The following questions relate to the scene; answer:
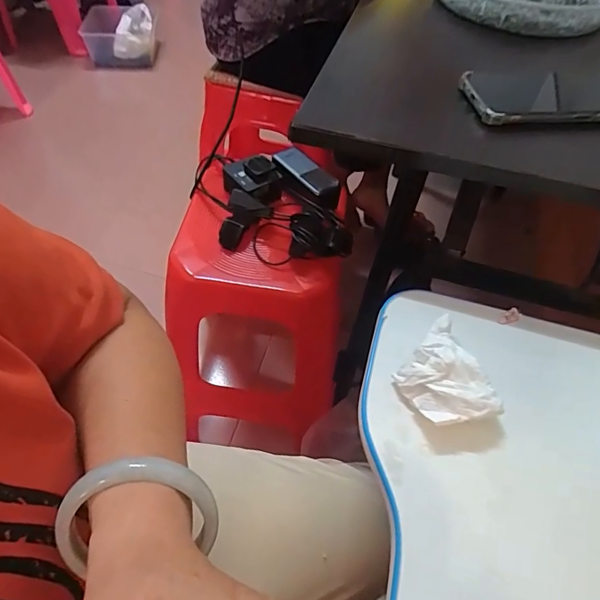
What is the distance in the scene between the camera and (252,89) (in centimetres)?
101.2

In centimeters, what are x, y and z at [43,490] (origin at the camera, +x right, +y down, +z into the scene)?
(-13.0, 9.7, 21.6)

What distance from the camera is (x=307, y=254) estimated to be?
0.669 metres

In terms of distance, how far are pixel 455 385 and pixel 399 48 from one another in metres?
0.404

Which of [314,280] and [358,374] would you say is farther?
[358,374]

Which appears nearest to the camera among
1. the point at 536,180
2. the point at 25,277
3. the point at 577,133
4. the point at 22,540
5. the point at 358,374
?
the point at 22,540

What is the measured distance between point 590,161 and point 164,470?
1.474ft

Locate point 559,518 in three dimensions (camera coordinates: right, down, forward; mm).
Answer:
(175, 149, 303)

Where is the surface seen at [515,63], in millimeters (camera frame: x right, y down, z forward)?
(249, -272, 545)

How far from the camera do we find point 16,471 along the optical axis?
0.680ft

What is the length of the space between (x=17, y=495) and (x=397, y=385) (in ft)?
0.838

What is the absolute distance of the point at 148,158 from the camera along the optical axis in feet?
6.405

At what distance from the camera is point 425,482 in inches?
12.14

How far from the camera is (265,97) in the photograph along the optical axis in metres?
1.027

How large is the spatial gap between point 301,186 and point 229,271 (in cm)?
18.7

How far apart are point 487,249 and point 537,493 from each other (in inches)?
14.21

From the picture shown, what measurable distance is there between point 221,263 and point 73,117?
170.4 cm

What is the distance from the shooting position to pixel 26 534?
20.5 centimetres

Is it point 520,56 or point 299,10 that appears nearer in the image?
point 520,56

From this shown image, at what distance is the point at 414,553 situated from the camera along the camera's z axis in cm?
28.0

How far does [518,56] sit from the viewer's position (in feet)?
1.797

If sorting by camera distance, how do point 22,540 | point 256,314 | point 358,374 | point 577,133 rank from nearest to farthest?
point 22,540
point 577,133
point 256,314
point 358,374

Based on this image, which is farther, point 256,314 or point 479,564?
point 256,314
